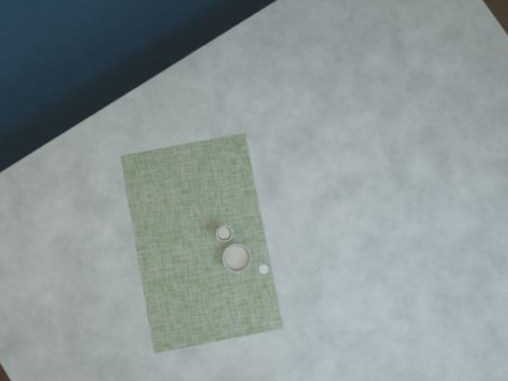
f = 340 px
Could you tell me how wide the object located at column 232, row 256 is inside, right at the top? Roughly 6cm
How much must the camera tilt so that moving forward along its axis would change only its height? Roughly 8 deg
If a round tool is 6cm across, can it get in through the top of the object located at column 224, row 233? No
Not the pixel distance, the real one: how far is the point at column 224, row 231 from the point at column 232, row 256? Roughly 6cm
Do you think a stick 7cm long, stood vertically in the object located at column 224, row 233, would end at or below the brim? No
